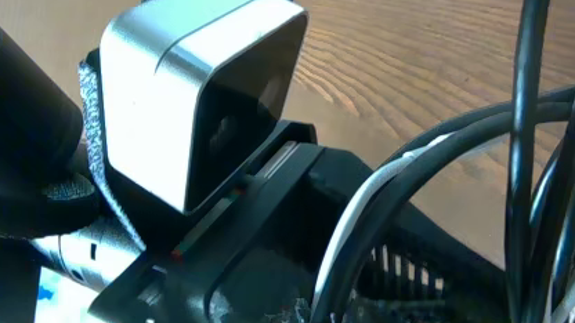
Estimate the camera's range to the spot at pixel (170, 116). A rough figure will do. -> 8 cm.
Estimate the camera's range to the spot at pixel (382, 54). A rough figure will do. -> 47 cm.
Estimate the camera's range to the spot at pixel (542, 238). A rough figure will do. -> 9 cm.
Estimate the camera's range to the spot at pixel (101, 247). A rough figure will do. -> 16 cm.
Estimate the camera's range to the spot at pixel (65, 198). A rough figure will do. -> 16 cm.
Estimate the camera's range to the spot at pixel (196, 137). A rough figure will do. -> 9 cm.
